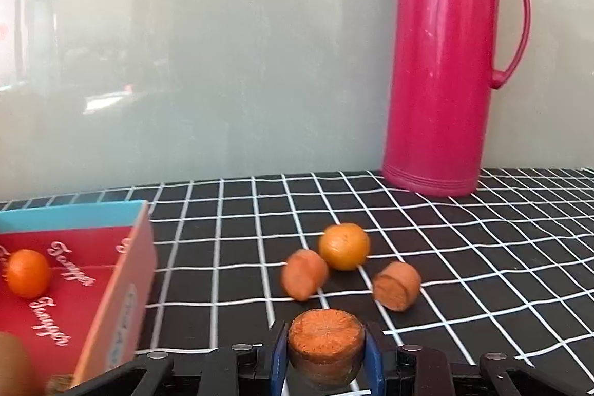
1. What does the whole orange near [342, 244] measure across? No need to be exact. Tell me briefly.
Side to side, the width of the whole orange near [342, 244] is about 0.04 m.
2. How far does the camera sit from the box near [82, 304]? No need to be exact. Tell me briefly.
Relative to the camera, the box near [82, 304] sits at a depth of 0.24 m.
